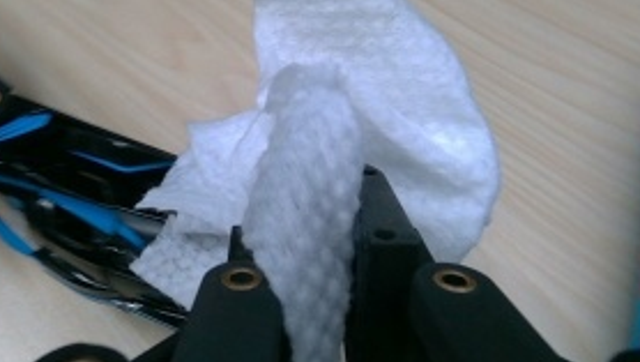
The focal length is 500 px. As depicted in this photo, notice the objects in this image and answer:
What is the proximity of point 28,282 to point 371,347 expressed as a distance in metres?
0.144

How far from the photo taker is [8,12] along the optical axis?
25.0cm

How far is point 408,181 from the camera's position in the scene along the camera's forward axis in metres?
0.110

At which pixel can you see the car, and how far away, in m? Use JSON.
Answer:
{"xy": [67, 185], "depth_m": 0.138}

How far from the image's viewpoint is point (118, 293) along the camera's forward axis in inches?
6.17

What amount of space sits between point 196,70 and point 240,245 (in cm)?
17.3

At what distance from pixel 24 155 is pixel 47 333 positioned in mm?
66

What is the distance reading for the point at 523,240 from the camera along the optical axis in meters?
0.200

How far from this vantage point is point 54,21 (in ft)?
0.815

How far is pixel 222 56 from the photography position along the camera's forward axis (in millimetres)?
243

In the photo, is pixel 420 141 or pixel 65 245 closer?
pixel 420 141

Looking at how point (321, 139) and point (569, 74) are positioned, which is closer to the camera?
point (321, 139)

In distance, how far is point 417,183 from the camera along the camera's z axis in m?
0.109

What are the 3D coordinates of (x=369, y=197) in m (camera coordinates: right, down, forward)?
(0.009, 0.003, 0.091)

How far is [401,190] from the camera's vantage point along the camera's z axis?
0.112m

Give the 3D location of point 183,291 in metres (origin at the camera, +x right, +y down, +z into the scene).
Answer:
(-0.033, 0.027, 0.120)

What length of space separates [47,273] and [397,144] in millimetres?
139

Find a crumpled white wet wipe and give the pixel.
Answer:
(357, 102)

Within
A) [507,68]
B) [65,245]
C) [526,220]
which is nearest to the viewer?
[65,245]
